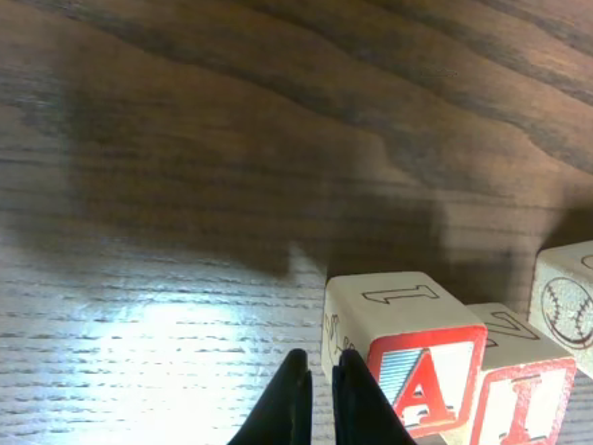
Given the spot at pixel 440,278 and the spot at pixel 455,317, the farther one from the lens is the spot at pixel 440,278.
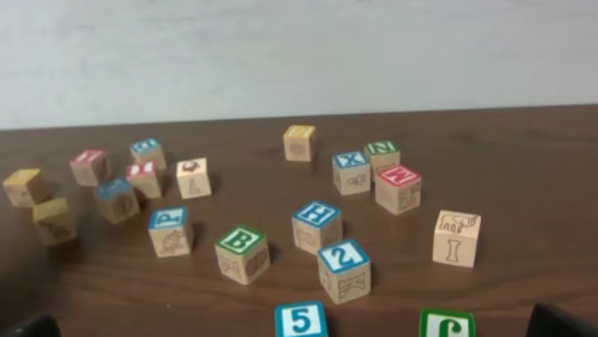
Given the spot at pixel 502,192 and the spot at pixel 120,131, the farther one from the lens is the spot at pixel 120,131.
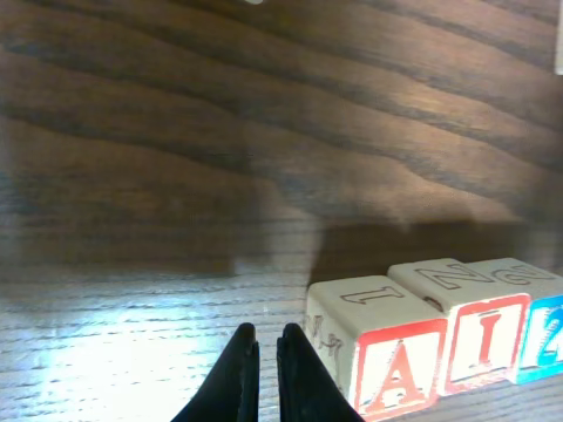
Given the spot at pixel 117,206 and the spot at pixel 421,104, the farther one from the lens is the spot at pixel 421,104.
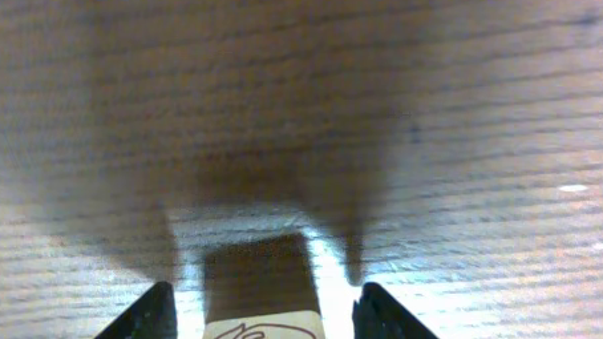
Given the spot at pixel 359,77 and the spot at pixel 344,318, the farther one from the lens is the spot at pixel 344,318.
